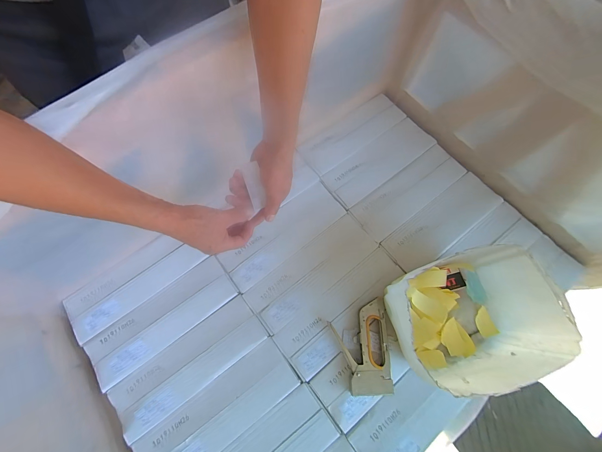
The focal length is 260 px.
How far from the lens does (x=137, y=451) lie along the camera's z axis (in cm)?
48.8

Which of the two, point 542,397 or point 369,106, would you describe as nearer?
point 369,106

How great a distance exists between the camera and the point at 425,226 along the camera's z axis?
0.623 metres

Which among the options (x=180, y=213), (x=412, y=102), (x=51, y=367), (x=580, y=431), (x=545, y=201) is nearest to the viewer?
(x=180, y=213)

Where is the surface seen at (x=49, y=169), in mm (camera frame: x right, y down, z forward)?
(-240, -54, 250)

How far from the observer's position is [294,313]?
0.562 metres

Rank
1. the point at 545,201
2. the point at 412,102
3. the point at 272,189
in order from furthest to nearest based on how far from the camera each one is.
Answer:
the point at 412,102, the point at 545,201, the point at 272,189

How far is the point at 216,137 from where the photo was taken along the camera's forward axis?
48.4 centimetres

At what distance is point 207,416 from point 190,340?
14.4 centimetres

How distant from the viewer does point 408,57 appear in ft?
2.193

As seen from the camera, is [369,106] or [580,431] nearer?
[369,106]

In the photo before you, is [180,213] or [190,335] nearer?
[180,213]

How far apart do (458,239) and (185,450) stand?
70.5cm

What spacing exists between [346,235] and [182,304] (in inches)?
15.60

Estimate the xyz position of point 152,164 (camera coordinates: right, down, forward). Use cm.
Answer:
(-24.5, -10.1, 43.2)

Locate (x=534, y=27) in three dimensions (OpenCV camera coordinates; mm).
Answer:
(366, -310, 410)

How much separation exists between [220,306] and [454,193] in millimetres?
616

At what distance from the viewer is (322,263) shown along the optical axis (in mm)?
601

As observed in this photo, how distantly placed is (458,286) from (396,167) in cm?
32.0

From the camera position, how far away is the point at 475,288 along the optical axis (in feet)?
1.711

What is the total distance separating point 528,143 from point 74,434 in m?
0.979

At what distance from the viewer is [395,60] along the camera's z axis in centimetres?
69.0

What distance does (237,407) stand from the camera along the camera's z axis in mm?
509
